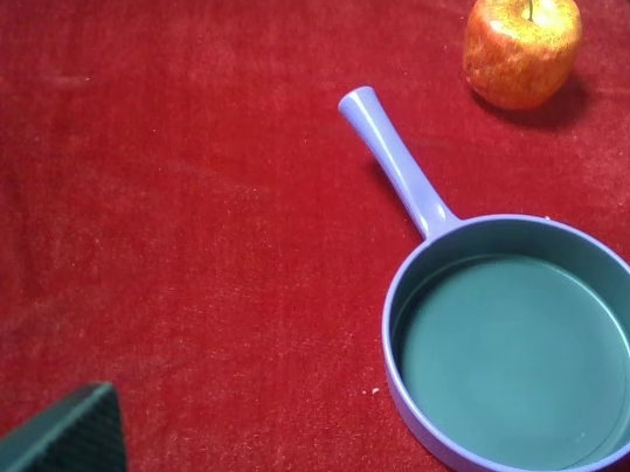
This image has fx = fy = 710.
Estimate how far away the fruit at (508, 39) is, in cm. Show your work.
Physical span ≈ 7.1 cm
Edges: (467, 26), (574, 61)
Span in the image = √((574 - 467)² + (61 - 26)²) = 113 px
Distance = focal length · physical span / span in the image = 710 · 7.1 / 113 = 44.6 cm
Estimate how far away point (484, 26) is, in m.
0.441
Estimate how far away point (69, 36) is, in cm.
51.2
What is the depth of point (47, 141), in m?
0.460
